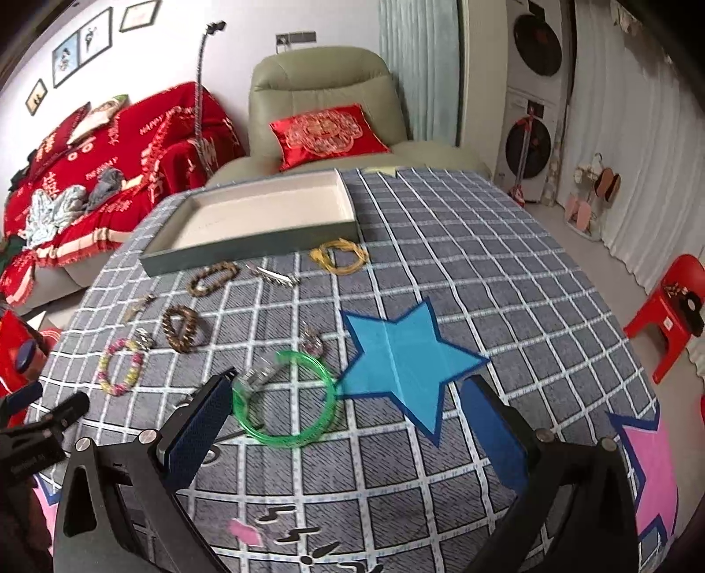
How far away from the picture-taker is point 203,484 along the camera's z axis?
0.14 meters

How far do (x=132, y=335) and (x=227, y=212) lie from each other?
0.26m

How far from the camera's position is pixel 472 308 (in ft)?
0.79

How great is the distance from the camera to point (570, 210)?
1469 mm

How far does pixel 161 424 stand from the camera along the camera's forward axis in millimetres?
166

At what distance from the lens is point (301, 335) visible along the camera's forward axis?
8.98 inches

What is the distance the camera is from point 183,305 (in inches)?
9.72

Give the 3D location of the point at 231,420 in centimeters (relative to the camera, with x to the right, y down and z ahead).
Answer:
(-8.4, 8.8, 17.4)

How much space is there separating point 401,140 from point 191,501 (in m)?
1.46

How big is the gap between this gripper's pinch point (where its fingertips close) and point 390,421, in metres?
0.07

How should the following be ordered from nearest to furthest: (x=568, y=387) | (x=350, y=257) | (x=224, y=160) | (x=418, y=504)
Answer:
1. (x=418, y=504)
2. (x=568, y=387)
3. (x=350, y=257)
4. (x=224, y=160)

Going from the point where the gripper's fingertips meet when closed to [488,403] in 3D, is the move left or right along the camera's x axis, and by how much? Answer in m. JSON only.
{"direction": "right", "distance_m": 0.049}

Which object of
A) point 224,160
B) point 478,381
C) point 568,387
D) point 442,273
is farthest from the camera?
point 224,160

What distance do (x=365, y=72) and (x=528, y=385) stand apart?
1.49 m

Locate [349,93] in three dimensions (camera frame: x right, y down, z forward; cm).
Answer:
(2.0, -101.8, 104.5)

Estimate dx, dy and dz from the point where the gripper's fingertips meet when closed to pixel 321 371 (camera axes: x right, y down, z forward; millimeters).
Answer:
(-18, 14, 60)

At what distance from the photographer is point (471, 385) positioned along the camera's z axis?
9.7 centimetres

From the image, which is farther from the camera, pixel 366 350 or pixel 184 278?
pixel 184 278

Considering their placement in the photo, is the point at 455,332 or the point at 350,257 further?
the point at 350,257

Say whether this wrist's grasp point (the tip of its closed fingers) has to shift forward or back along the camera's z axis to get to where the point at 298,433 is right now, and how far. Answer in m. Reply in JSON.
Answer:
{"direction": "forward", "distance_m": 0.038}

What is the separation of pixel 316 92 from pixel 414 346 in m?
1.34

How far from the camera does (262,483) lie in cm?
14.1

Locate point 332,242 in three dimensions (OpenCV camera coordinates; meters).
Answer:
(-0.015, -0.068, 0.311)

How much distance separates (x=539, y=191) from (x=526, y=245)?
6.549 ft

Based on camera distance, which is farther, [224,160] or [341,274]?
[224,160]

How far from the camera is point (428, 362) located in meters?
0.20

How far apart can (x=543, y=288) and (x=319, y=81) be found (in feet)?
4.41
